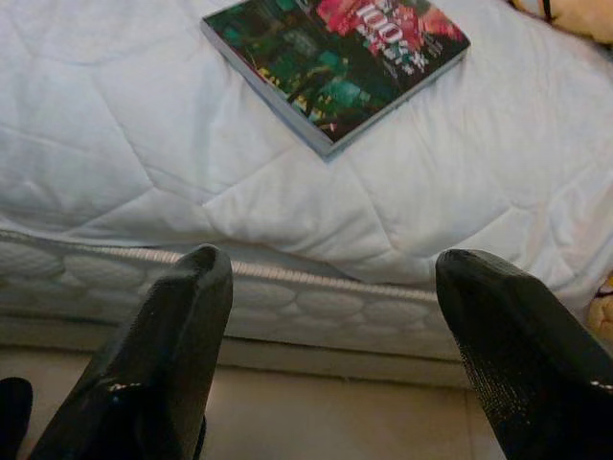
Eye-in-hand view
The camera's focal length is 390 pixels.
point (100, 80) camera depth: 10 in
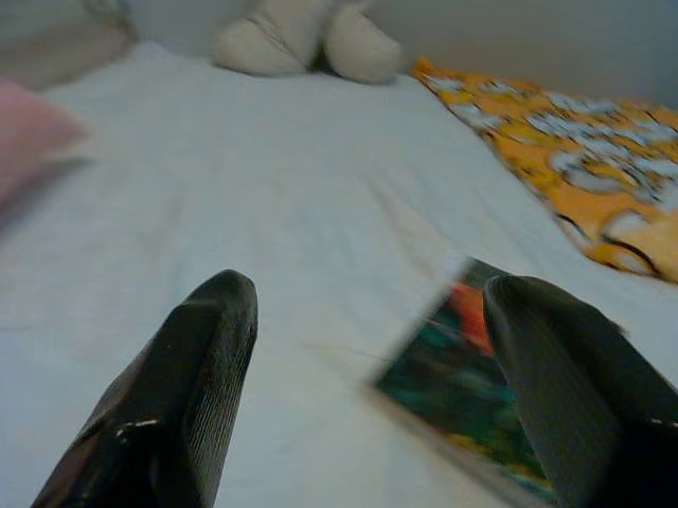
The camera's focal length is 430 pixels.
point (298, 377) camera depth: 11 in
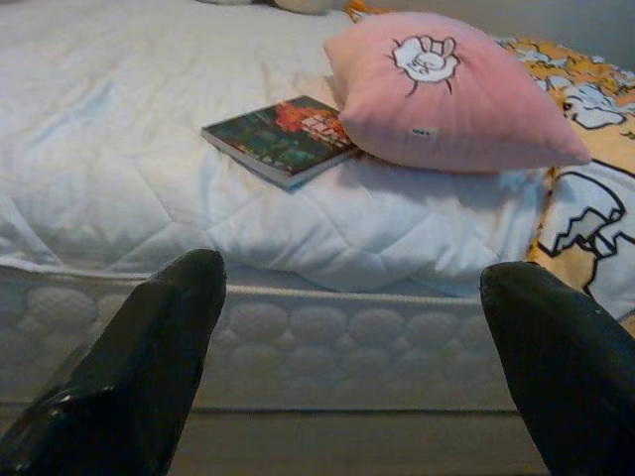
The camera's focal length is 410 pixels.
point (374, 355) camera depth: 19 in
